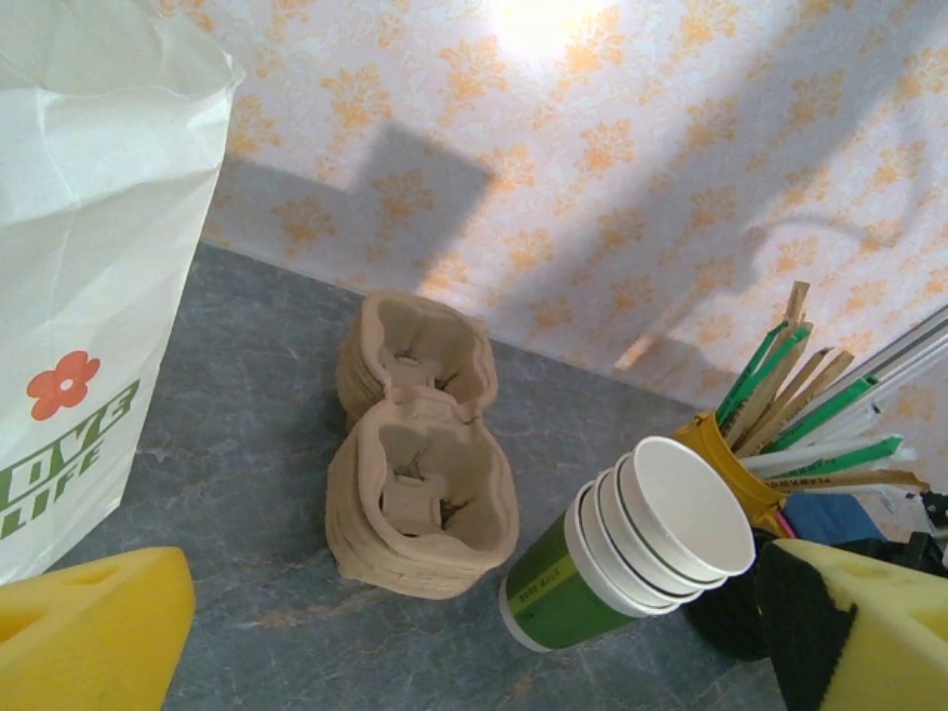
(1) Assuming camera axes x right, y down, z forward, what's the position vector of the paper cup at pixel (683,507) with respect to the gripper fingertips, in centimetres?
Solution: [12.4, 5.2, 24.0]
